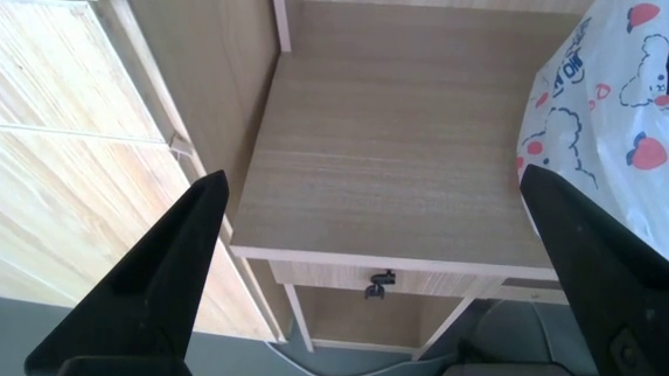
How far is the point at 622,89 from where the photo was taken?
13.26 inches

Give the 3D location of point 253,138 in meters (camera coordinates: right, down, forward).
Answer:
(-0.112, -0.067, 0.543)

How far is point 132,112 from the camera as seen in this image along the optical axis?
1.048ft

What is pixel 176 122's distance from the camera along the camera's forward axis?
13.71 inches

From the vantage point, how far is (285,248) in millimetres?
413

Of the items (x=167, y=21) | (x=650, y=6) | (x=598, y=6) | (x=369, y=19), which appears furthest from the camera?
(x=369, y=19)

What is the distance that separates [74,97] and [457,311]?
1.955 feet

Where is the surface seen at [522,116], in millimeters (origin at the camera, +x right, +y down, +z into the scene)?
(254, -96, 530)

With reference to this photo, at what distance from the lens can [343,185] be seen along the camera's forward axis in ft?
1.508

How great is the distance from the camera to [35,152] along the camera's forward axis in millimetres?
388

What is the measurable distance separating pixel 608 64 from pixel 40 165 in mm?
567

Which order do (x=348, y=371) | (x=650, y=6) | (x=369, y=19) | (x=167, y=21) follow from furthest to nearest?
(x=348, y=371) > (x=369, y=19) > (x=650, y=6) > (x=167, y=21)

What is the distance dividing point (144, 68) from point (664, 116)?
1.342 ft

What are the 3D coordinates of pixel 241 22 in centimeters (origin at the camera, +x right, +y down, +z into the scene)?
(-10.9, -19.1, 45.8)

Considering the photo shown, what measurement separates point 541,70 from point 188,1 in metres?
0.415

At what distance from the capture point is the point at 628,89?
1.090 feet

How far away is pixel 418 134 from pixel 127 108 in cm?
33.5

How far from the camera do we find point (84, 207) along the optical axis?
0.474m

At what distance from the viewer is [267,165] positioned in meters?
0.477

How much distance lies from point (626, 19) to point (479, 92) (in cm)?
20.5

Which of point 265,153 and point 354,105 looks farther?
point 354,105

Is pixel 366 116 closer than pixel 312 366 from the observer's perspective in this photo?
Yes

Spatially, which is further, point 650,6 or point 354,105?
point 354,105
